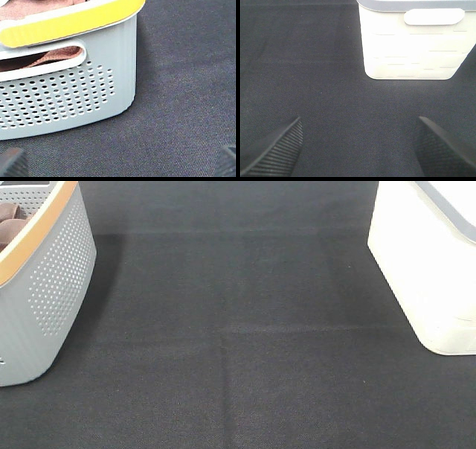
**Question:** In image terms, is the grey basket at (43,100) left of the end effector? Yes or no?
**Answer:** Yes.

**Question:** Distance the end effector must still advance to draw even with the grey basket at (43,100) in inches?
**Answer:** 9.3 in.

